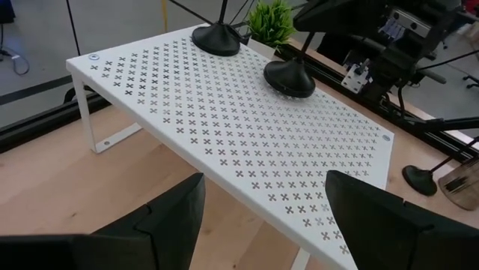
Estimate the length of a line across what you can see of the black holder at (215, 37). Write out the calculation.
Real span ~ 4.9 cm
Opposite edges: (212, 24), (239, 50)
Apparent span = sqrt((239 - 212)**2 + (50 - 24)**2) = 37 px
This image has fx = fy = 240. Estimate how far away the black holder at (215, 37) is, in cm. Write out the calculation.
Distance from the camera = focal length * real span / apparent span = 240 * 4.9 / 37 = 31.8 cm
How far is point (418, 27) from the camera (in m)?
0.21
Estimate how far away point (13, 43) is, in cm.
161.0
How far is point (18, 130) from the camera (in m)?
0.30
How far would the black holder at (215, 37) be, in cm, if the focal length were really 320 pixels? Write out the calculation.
Distance from the camera = focal length * real span / apparent span = 320 * 4.9 / 37 = 42.4 cm
